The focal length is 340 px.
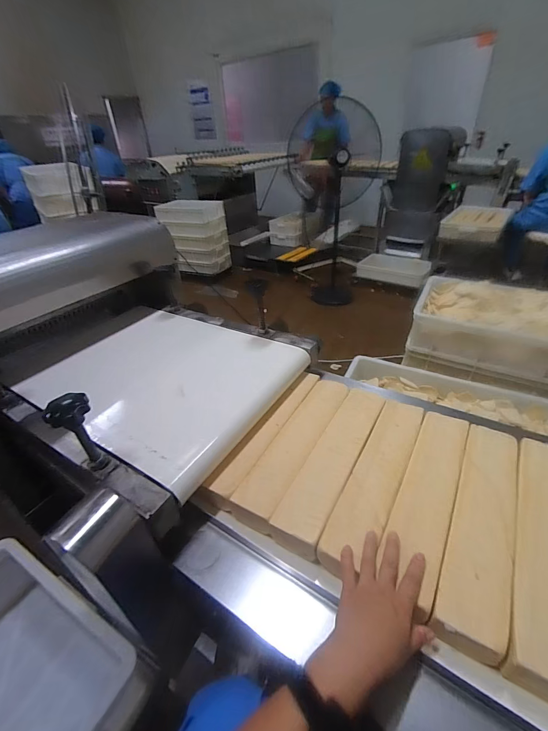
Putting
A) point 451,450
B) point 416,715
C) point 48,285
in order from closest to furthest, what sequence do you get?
1. point 416,715
2. point 451,450
3. point 48,285

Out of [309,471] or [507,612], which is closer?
[507,612]

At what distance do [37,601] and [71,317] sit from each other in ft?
2.34

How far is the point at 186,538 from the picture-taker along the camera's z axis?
542mm

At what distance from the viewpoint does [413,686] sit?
0.38 m

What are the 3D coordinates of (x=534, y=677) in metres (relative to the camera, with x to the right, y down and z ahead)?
(0.272, 0.326, 0.351)

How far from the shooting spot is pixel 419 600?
0.41 meters

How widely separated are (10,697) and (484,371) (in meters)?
1.46

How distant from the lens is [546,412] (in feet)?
3.49

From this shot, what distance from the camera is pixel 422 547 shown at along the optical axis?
1.500 ft

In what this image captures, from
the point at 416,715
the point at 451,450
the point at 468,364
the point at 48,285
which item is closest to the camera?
the point at 416,715

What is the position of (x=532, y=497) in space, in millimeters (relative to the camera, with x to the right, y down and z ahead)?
(390, 199, 507)

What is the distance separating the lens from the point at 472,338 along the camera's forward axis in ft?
3.76

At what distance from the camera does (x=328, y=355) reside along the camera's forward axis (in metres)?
2.62

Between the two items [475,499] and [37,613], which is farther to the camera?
[37,613]

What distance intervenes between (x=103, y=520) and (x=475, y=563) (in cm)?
48.8

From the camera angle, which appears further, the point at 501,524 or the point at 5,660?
the point at 5,660

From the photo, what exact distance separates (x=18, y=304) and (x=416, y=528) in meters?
1.01

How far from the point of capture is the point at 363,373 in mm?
1246

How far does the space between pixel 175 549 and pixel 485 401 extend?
1.07m

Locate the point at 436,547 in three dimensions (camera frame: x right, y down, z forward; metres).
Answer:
(0.221, 0.248, 0.457)

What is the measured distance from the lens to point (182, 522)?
21.05 inches

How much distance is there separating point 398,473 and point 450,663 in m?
0.23
